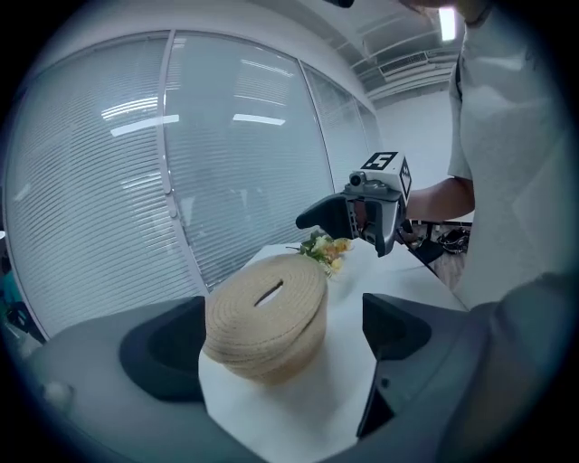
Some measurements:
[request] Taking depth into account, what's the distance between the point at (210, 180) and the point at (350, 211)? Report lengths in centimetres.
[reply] ~57.7 centimetres
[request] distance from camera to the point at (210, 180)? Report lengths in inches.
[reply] 20.8 inches, roughly.
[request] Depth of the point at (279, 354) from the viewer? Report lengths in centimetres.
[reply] Somewhere near 11.6 centimetres.
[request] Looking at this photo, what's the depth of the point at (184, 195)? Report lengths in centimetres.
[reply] It's roughly 46.7 centimetres from the lens.
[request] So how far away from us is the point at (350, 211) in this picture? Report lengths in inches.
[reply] It's 9.5 inches away.
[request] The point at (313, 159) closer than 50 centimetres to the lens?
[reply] No
